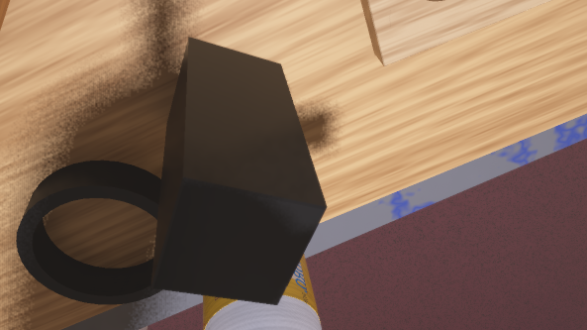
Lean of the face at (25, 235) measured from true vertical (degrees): 90°
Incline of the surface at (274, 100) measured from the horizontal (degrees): 90°
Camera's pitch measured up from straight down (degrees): 35°
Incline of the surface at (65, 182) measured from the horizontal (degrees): 90°
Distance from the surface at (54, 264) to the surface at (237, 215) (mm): 190 mm
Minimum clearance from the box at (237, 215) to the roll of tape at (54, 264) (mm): 33 mm
